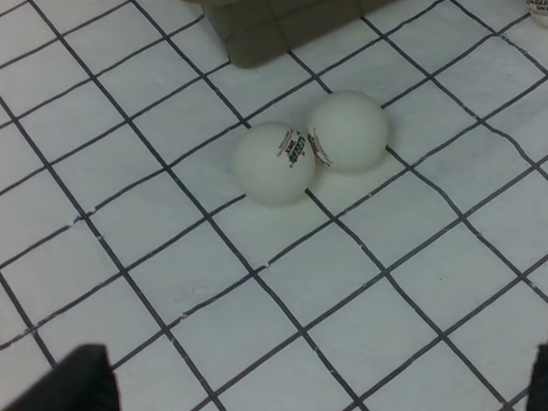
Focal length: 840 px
Verify: the spot at <529, 285> has smaller depth from the camera than the spot at <541, 66>.
(A) No (B) Yes
(B) Yes
Verify: the spot at <193, 242> has smaller depth from the camera than the spot at <453, 24>.
(A) Yes (B) No
(A) Yes
Verify: the spot at <184, 322> has smaller depth from the camera than the spot at <493, 73>.
(A) Yes (B) No
(A) Yes
The spot at <193, 242> to the spot at <184, 322>, how far?
(A) 0.042m (B) 0.080m
(A) 0.042m
What's the distance from my viewpoint to the spot at <335, 117>?
(A) 0.769m (B) 0.404m (C) 2.791m (D) 1.465m
(B) 0.404m
How distant is the spot at <493, 73> from the spot at <541, 66>?
(A) 0.026m (B) 0.091m (C) 0.014m (D) 0.049m
(A) 0.026m
